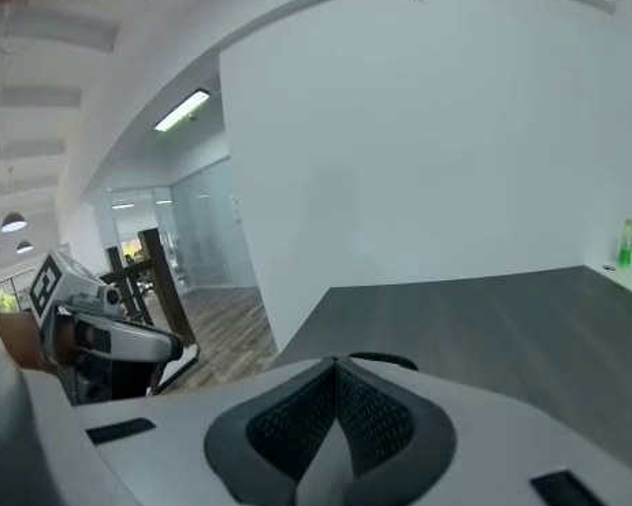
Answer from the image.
i need the depth for the point at (335,134)
Measure in cm.
76
i need the depth for the point at (400,192)
Measure in cm.
73
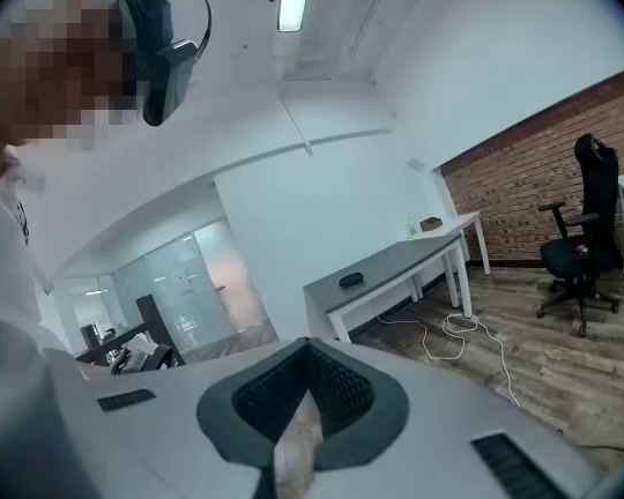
i need the depth for the point at (432,199)
Measure in cm.
196
i need the depth for the point at (195,310)
Measure in cm.
307
